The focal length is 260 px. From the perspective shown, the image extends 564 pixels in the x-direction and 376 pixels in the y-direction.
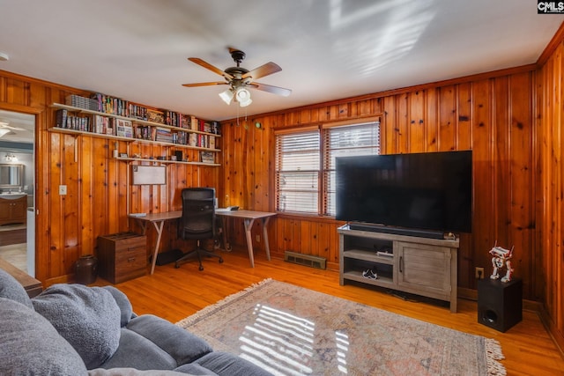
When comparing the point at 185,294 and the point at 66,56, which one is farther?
the point at 185,294

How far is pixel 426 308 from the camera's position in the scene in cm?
271

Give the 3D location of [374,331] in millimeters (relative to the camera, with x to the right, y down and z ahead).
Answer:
(798, 1233, 2266)

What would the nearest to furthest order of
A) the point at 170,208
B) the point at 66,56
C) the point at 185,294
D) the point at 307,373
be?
the point at 307,373 < the point at 66,56 < the point at 185,294 < the point at 170,208

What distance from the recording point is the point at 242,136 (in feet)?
15.9

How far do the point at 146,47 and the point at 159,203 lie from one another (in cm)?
269

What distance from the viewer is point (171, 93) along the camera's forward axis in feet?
11.4

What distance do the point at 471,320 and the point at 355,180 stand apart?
5.92 feet

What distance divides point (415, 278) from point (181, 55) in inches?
128

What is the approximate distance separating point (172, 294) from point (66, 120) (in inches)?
96.6

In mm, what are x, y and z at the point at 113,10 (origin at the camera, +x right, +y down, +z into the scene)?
(-1143, -1206, 1788)

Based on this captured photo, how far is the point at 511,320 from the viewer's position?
2.32 m

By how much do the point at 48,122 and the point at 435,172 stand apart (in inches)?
177

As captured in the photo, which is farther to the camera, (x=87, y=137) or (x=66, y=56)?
(x=87, y=137)

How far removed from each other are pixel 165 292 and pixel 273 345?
62.9 inches

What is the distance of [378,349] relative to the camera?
6.68ft

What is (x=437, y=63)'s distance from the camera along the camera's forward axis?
2598 millimetres

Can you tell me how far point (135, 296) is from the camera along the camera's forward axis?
2957 millimetres

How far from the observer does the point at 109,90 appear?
3346 millimetres

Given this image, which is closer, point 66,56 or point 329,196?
point 66,56

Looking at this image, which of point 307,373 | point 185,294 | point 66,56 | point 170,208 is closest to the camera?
point 307,373

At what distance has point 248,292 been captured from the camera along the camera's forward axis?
9.97ft

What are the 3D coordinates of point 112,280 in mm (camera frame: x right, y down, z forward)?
(-2144, 1169, 3336)
